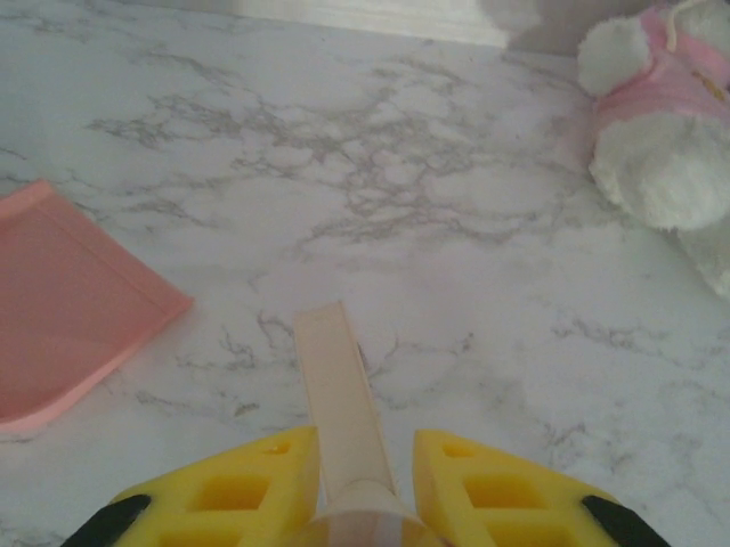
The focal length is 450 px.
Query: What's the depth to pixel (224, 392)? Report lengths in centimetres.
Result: 27
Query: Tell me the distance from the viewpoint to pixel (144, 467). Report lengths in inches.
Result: 10
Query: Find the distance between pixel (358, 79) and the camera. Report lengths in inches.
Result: 17
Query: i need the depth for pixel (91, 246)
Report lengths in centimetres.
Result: 30
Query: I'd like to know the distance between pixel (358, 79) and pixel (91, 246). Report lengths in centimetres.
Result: 28
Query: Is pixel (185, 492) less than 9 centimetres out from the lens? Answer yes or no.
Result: Yes.
